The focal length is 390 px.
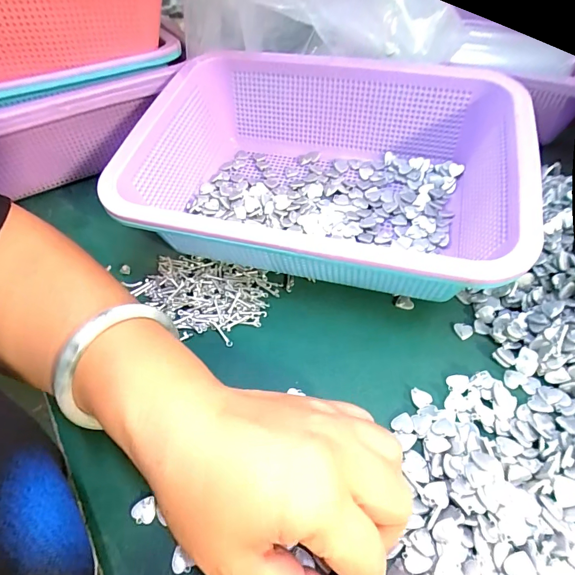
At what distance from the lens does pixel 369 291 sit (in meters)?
0.29

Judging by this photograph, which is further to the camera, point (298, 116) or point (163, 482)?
point (298, 116)

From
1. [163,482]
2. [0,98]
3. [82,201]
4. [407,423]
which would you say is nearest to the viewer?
[163,482]

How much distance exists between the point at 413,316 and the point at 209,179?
21.0 centimetres

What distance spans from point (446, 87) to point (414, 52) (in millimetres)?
51

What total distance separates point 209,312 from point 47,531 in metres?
0.16

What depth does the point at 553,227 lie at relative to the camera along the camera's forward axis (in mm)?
269

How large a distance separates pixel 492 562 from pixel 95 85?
41.3cm

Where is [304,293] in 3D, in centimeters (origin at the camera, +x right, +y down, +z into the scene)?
(1.3, 0.5, 29.4)

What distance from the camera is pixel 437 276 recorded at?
201 mm

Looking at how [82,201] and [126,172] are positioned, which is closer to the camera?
[126,172]

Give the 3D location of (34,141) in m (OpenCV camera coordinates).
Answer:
(-0.214, -0.124, 0.329)

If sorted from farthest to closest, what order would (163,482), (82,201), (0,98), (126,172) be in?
1. (82,201)
2. (0,98)
3. (126,172)
4. (163,482)

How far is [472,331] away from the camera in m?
0.27

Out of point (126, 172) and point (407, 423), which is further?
point (126, 172)

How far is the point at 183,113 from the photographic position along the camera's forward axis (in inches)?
12.98

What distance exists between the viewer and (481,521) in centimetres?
18.7

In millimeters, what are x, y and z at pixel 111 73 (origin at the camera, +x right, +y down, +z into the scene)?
(-147, -178, 324)

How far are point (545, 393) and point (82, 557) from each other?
25.1 cm

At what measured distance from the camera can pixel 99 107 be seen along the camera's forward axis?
33.1 cm

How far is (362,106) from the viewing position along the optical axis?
330mm

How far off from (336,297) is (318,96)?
0.18 meters

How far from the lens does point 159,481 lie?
0.504ft
